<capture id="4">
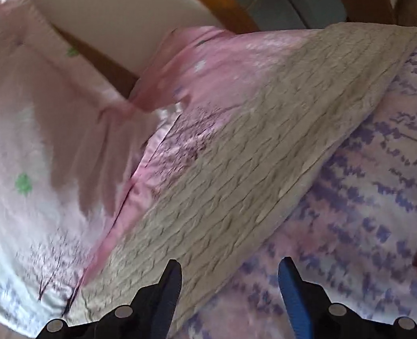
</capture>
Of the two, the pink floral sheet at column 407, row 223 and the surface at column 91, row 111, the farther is the surface at column 91, row 111.
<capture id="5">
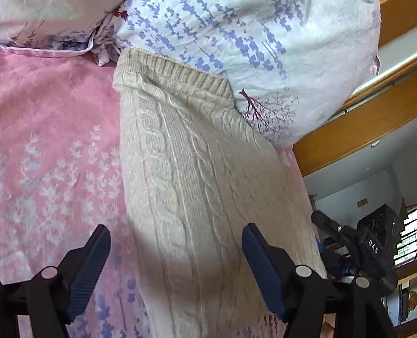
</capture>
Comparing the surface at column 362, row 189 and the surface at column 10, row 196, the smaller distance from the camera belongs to the surface at column 10, row 196.
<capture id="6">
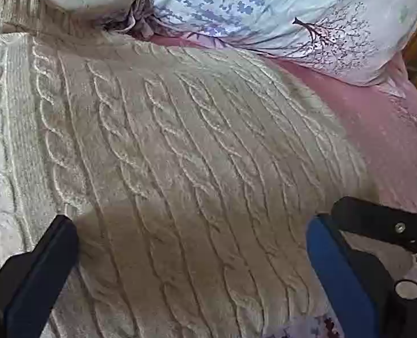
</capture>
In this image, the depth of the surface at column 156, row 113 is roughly 0.177 m.
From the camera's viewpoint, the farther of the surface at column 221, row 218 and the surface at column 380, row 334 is the surface at column 221, row 218.
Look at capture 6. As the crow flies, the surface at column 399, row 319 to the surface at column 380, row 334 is 0.007 m.
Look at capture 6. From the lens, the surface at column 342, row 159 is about 0.227 m away.
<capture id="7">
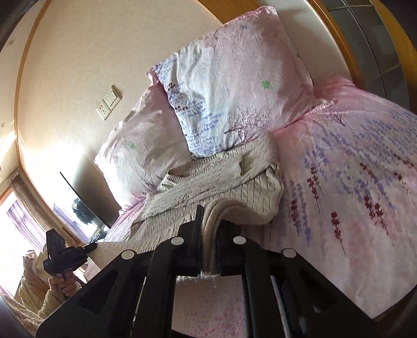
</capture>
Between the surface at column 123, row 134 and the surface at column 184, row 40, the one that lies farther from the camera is the surface at column 123, row 134.
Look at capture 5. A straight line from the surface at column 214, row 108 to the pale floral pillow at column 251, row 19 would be 0.099 m long.
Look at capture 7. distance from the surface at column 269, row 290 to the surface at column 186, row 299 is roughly 0.193 m
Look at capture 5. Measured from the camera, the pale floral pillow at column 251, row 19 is 0.166 m away.
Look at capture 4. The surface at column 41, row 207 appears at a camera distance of 0.219 m.
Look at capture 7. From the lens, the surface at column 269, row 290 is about 0.046 m away.
